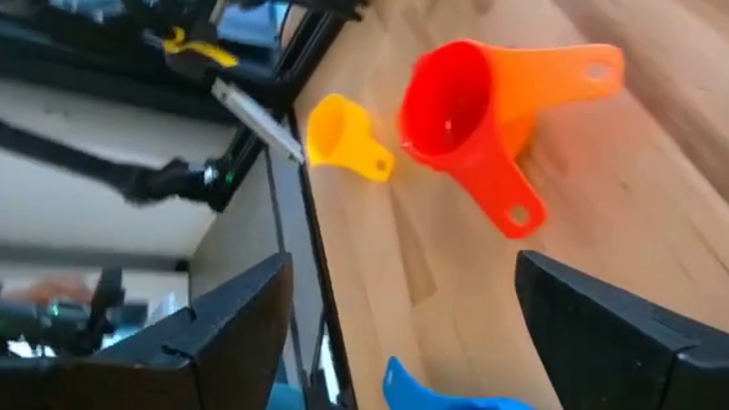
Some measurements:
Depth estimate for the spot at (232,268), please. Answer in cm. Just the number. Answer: 288.1
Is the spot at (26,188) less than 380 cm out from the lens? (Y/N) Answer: Y.
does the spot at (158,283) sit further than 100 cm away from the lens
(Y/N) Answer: Y.
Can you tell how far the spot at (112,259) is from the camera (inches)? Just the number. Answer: 133.2
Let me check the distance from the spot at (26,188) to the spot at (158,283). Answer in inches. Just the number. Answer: 45.0
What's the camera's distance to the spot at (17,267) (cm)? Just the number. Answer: 299.9
